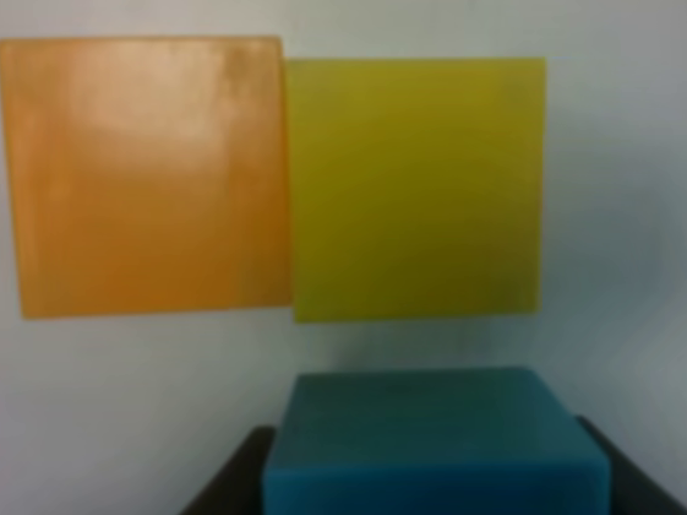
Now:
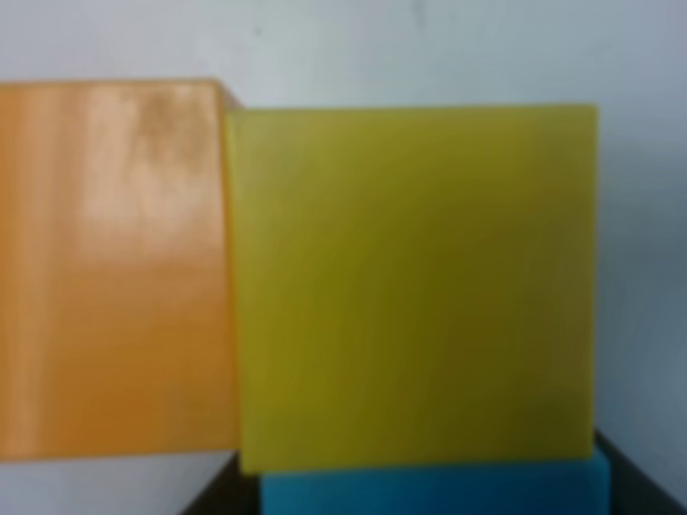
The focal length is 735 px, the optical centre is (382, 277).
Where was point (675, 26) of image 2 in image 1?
[643, 27]
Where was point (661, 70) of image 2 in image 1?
[629, 59]
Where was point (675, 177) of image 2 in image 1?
[628, 141]
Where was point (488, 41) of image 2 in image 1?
[507, 15]
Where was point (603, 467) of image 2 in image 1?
on the gripper
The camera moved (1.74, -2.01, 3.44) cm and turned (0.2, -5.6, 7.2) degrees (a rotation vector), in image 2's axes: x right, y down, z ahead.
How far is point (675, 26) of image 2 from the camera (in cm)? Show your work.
Same point in image 1: (643, 27)
Lens distortion: small
Without the rotation = (643, 27) rotated by (-0.2, 5.6, -7.2) degrees = (691, -16)
Shift in y = -16 - 26 = -42 px
Pixels from centre = -16 - 277 = -293 px
Depth = (focal length · move down - pixels from centre · move ahead) / shift = (735 · (-2.01) - (-293) · 3.44) / (-42) = (-1477.35 - (-1007.92)) / (-42) = -469.43 / (-42) = 11.2 cm
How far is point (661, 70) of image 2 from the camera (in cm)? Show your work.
Same point in image 1: (629, 59)
Lens distortion: small
Without the rotation = (629, 59) rotated by (-0.2, 5.6, -7.2) degrees = (681, 19)
Shift in y = 19 - 70 = -51 px
Pixels from centre = 19 - 277 = -258 px
Depth = (focal length · move down - pixels from centre · move ahead) / shift = (735 · (-2.01) - (-258) · 3.44) / (-51) = (-1477.35 - (-887.52)) / (-51) = -589.83 / (-51) = 11.6 cm
